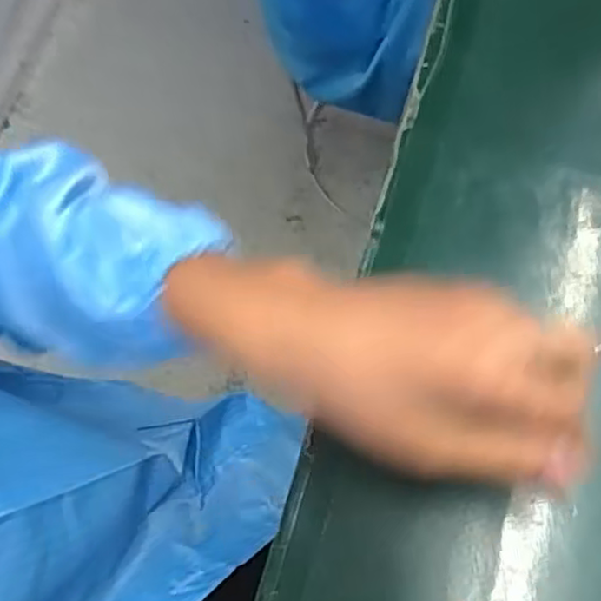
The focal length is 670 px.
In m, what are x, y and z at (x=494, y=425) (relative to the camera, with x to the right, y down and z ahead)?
(0.075, 0.049, 0.247)

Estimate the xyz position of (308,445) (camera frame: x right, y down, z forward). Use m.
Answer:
(0.005, 0.077, 0.348)

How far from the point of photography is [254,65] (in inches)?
60.99

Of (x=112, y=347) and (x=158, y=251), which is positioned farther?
(x=112, y=347)

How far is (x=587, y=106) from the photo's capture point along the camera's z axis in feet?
1.314

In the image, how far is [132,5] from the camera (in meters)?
1.648

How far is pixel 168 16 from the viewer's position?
1.621 m

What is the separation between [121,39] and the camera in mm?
1623

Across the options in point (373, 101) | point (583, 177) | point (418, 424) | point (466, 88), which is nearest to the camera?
point (418, 424)

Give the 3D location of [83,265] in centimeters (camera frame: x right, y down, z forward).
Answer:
(-8.4, -1.0, 31.1)

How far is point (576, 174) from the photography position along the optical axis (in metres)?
0.385

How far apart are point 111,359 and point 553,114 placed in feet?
0.943

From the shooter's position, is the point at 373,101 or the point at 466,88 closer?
the point at 466,88

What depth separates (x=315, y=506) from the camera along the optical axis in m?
0.336

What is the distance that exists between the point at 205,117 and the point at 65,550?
1355 millimetres

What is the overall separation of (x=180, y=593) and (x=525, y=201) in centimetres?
30.3

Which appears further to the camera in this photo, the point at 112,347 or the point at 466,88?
the point at 466,88

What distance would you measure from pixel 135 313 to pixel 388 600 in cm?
17.5

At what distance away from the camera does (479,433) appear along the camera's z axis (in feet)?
0.815

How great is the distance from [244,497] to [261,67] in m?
1.217

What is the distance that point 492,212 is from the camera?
0.393 metres

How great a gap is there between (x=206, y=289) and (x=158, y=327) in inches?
1.35

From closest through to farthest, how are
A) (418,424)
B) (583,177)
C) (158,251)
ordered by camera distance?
(418,424) < (158,251) < (583,177)
